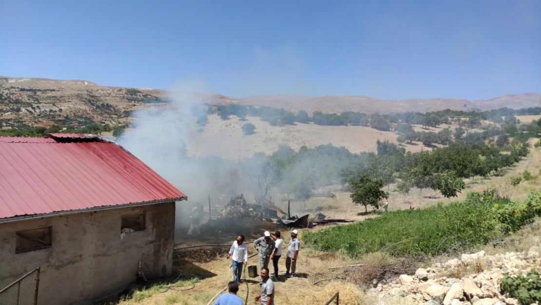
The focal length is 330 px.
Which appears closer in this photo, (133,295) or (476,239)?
(133,295)

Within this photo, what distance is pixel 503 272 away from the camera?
7.44 meters

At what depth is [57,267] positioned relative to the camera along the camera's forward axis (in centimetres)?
841

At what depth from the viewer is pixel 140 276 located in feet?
33.4

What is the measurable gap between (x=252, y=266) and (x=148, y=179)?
15.3 feet

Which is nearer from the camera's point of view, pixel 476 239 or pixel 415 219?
pixel 476 239

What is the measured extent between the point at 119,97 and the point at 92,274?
77.0m

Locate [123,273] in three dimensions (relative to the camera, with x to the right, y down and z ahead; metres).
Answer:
(-4.35, 3.56, 9.90)

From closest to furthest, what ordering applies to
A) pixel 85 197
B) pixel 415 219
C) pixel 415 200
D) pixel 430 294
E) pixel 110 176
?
pixel 430 294 → pixel 85 197 → pixel 110 176 → pixel 415 219 → pixel 415 200

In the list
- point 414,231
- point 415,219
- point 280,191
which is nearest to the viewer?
point 414,231

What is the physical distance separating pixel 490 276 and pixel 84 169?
11368 millimetres

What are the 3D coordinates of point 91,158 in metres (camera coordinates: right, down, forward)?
(-6.03, 0.21, 11.27)

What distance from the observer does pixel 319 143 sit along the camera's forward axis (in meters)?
64.1

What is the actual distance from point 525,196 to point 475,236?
30.7 feet

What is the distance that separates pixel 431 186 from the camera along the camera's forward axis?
32156mm

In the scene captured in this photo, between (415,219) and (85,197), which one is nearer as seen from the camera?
(85,197)

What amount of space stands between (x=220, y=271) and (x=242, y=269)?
860mm

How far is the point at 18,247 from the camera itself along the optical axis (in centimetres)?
788

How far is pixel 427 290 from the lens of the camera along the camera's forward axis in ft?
25.3

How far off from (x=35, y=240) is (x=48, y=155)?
323 cm

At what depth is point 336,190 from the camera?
40.4 metres

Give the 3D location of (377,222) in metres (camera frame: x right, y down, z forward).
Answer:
(5.52, 3.58, 17.19)

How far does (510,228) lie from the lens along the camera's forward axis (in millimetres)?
11312
